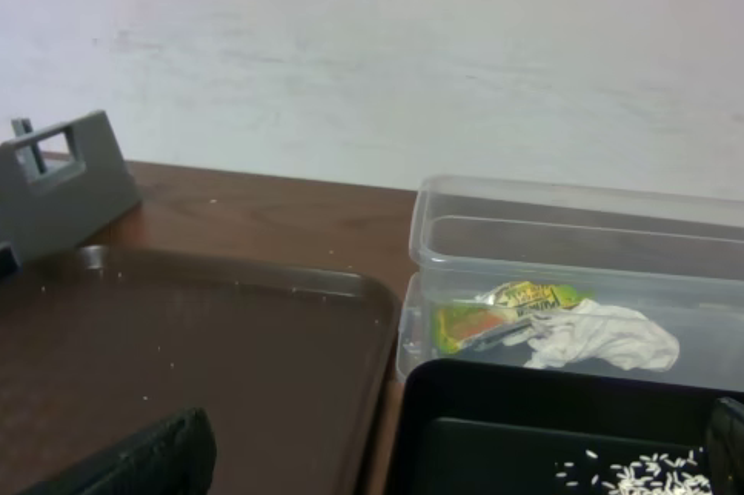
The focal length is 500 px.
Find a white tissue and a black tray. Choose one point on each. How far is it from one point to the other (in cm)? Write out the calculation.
White tissue: pixel (598, 329), depth ≈ 34.3 cm
Black tray: pixel (500, 420), depth ≈ 31.2 cm
Gap in the image plane ≈ 8.8 cm
Depth gap = 34.3 - 31.2 = 3.1 cm
Distance = √(gap in the image plane² + depth gap²) = √(8.8² + 3.1²) = 9.3 cm
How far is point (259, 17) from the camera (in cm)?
53.7
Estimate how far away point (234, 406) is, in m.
0.306
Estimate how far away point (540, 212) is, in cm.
39.0
